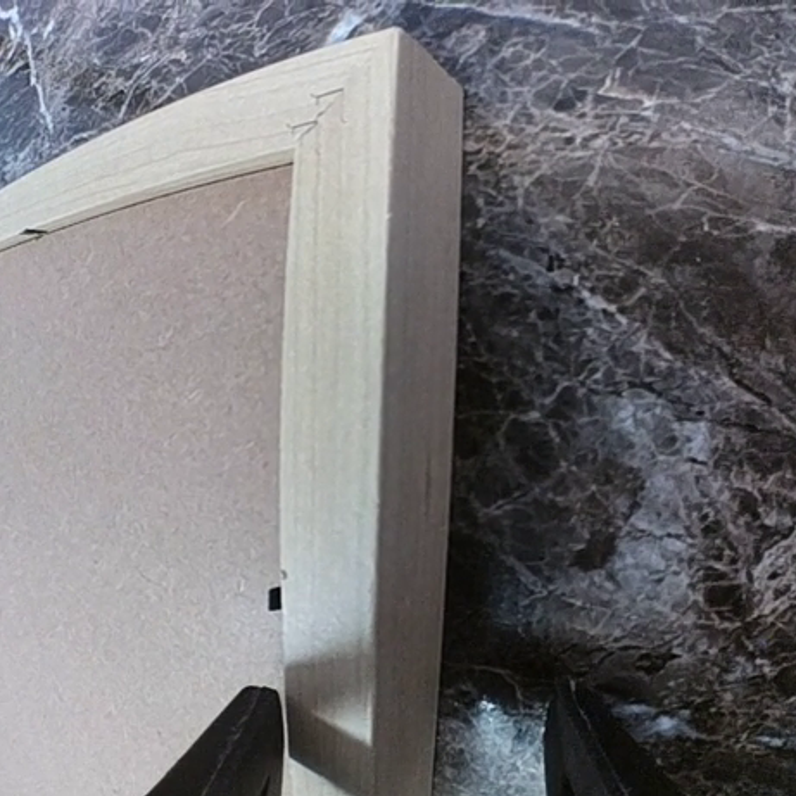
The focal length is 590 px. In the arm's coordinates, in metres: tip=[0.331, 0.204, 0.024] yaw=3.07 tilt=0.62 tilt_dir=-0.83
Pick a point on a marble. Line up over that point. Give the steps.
Marble: at (717, 522)
Where the gripper would land: (414, 714)
Gap right in the picture ≈ 0.047 m
Gap up in the picture ≈ 0.034 m
Picture right, in the arm's axes = (cos(yaw), sin(yaw)) = (cos(3.07), sin(3.07)) = (-0.997, 0.072)
Picture up, in the arm's axes = (-sin(yaw), cos(yaw)) = (-0.072, -0.997)
Move = gap right × picture right + gap up × picture up = 0.047 × (-0.997, 0.072) + 0.034 × (-0.072, -0.997) = (-0.049, -0.031) m
Target = tip + move = (0.331, 0.204) + (-0.049, -0.031) = (0.282, 0.173) m
Length of the move = √((-0.049)² + (-0.031)²) = 0.058 m
Lined up before moving (within 0.02 m)? 0.058 ≥ 0.02, so no
